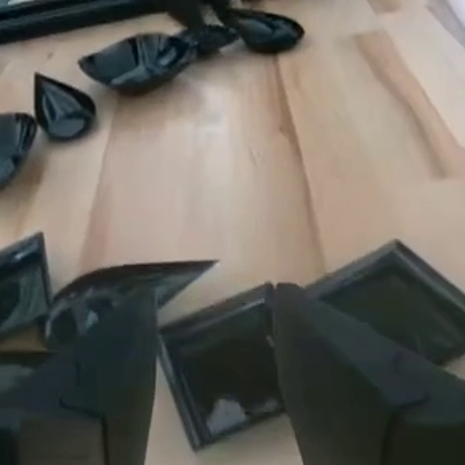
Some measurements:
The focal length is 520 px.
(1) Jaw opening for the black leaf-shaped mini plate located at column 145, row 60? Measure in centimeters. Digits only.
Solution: 8.6
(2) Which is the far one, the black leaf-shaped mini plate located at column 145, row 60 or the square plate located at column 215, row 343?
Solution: black leaf-shaped mini plate
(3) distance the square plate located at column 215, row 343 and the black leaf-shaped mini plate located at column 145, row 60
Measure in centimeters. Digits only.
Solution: 28.8
